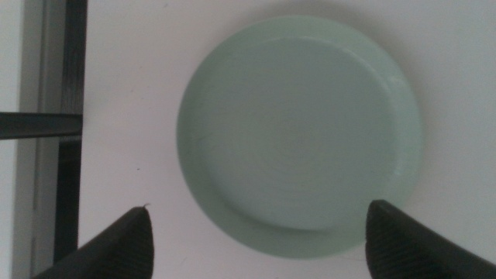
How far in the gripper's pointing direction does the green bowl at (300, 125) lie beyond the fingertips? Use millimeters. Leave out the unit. 167
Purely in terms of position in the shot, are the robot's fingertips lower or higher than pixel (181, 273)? higher
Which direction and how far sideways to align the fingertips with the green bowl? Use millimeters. 38 to the right
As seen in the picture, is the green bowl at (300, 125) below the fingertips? no
